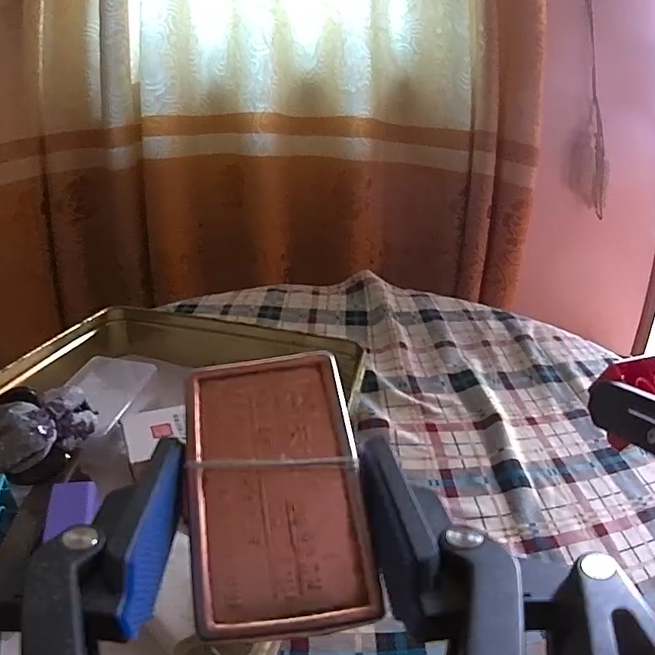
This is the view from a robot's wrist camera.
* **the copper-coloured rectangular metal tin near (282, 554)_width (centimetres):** 4.0
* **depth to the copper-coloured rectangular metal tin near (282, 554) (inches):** 3.7
